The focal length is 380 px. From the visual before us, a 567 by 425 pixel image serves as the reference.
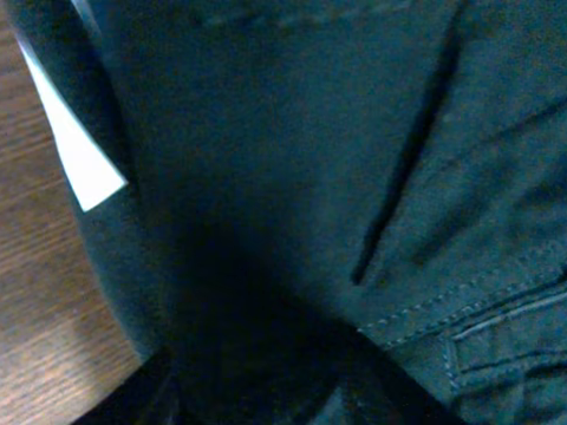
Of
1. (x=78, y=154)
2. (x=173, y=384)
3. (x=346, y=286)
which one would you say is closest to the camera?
(x=173, y=384)

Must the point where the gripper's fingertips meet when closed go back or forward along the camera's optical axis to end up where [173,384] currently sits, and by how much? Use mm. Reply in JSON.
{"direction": "back", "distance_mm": 29}

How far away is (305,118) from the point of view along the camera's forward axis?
10.0 cm

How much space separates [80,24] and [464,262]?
12.0 centimetres

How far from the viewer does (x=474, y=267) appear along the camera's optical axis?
120 millimetres

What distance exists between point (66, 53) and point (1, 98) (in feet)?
0.079

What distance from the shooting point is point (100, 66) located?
0.085 meters

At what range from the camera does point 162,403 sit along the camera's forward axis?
6.1 centimetres

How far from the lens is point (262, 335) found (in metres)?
0.105

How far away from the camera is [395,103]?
0.106 m

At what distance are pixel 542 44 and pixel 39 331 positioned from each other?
0.533ft

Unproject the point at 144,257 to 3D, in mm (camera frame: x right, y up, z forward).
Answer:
(-36, -12, 99)

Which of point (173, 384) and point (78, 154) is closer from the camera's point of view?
point (173, 384)

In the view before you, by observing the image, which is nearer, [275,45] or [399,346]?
[275,45]

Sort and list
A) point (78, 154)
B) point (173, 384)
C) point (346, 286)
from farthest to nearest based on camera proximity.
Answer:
point (346, 286) → point (78, 154) → point (173, 384)

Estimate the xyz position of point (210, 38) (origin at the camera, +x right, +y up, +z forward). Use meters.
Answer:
(-0.017, 0.042, 0.090)

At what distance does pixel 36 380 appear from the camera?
0.103 meters

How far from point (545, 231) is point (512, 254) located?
1.3 cm

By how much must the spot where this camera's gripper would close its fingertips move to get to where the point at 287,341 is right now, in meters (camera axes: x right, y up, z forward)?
(0.005, -0.001, 0.011)

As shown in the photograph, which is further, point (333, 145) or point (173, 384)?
point (333, 145)

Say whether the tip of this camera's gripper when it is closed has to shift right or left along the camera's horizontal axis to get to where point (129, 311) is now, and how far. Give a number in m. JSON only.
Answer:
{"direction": "left", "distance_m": 0.038}

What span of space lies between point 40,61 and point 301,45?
60 mm

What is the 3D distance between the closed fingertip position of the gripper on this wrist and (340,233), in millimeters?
37

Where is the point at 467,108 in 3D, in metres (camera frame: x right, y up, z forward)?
(0.052, 0.030, 0.110)

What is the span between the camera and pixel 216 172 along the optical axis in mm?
98

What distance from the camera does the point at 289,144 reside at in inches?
3.97
